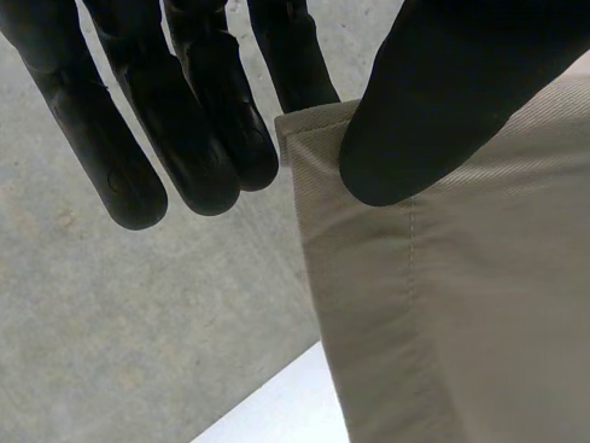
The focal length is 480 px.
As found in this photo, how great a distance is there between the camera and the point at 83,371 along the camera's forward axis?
71.6 centimetres

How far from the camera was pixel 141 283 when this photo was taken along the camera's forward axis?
29.42 inches

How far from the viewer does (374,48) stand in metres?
0.895

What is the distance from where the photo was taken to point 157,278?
29.74 inches

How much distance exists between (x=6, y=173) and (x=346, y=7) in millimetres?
649

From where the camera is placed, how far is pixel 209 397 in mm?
780

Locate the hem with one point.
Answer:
[407, 275]

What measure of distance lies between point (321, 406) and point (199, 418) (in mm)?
234

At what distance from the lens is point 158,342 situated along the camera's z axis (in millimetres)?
755

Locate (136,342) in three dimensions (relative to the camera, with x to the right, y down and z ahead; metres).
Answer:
(-0.253, 0.193, 0.743)

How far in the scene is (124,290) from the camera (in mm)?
738

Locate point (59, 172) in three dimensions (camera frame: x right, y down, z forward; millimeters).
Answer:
(-365, -77, 709)

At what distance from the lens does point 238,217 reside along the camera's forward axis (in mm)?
802

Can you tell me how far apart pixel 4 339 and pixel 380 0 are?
870mm

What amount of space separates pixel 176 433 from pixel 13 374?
0.883ft
